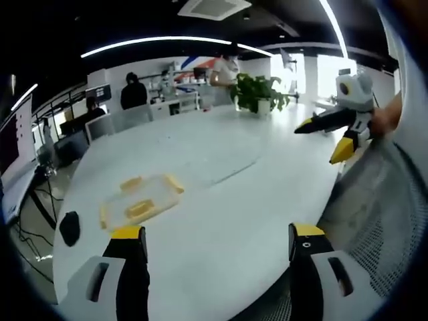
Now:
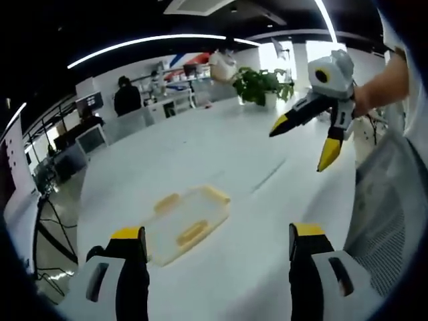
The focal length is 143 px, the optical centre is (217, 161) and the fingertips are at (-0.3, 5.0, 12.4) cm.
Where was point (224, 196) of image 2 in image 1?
[177, 185]
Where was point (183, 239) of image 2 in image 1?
[130, 213]
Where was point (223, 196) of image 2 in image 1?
[176, 185]
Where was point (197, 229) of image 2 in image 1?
[143, 206]
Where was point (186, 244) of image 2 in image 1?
[133, 218]
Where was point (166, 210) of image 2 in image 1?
[131, 190]
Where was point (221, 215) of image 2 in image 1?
[170, 201]
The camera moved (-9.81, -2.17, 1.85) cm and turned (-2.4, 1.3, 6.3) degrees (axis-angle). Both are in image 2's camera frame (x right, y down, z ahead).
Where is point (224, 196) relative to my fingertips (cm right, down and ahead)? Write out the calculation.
In image 1: (177, 185)
Lens distortion: small
Corrected for the turn = (177, 185) rotated by (2.4, -1.3, -6.3) degrees = (176, 183)
Shift in x = 176 - 224 = -48 px
Pixels from centre = 176 - 217 = -41 px
Depth = (focal length · move right - pixels from centre · move ahead) / shift = (143 · (-9.81) - (-41) · 1.85) / (-48) = (-1402.83 - (-75.85)) / (-48) = -1326.98 / (-48) = 27.6 cm
Right of the camera ≈ 1.3 cm
Down from the camera ≈ 6.9 cm
Offset = (right, down, depth) - fingertips = (1.3, 6.9, 27.6) - (-0.3, 5.0, 12.4) = (1.6, 1.9, 15.2) cm
Is that point where the fingertips would close? no
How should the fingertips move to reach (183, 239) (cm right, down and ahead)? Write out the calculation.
In image 1: (130, 213)
Lens distortion: too large to triangulate
Estimated depth ≈ 19.0 cm
Right of the camera ≈ -5.2 cm
Down from the camera ≈ 12.0 cm
Offset = (right, down, depth) - fingertips = (-5.2, 12.0, 19.0) - (-0.3, 5.0, 12.4) = (-4.9, 7.0, 6.6) cm
Is that point where the fingertips would close? no
